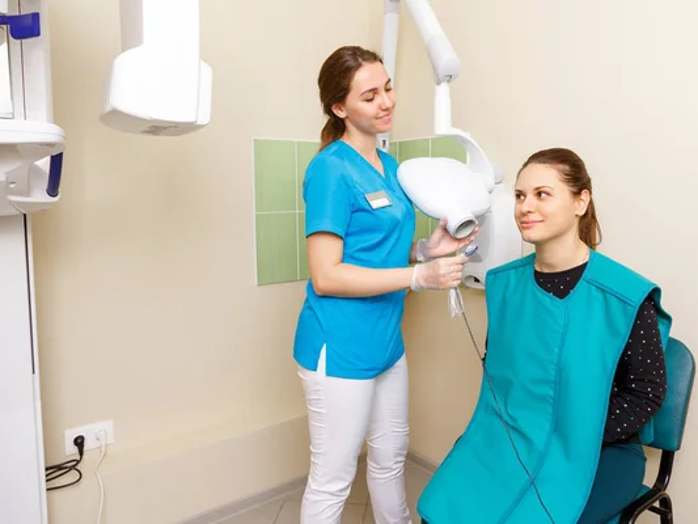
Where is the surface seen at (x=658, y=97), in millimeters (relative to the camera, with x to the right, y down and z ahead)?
(775, -412, 1433)

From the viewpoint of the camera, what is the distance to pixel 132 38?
1007 mm

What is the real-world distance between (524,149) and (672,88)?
45 centimetres

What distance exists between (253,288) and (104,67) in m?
0.87

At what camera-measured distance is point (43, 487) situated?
1.32 meters

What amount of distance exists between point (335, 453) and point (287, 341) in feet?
2.80

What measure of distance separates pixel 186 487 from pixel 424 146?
146 cm

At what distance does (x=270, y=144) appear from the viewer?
6.71 ft

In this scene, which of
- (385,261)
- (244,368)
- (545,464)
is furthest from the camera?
(244,368)

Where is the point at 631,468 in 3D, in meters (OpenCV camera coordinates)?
(0.59, 0.43, 1.20)

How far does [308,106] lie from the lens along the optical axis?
214 centimetres

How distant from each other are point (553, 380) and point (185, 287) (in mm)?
1224

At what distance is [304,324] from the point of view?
1.42 m

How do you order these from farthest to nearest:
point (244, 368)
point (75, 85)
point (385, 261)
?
point (244, 368) → point (75, 85) → point (385, 261)

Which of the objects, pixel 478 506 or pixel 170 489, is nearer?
pixel 478 506

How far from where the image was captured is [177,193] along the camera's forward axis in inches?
73.4

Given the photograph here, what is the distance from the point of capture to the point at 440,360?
7.11 ft

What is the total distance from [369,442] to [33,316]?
0.89 metres

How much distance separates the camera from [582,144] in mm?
1611

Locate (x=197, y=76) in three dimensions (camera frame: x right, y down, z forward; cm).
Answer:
(-27, -33, 100)

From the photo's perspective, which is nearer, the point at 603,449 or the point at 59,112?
the point at 603,449

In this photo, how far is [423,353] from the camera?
2.25 meters

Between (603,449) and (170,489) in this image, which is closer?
(603,449)
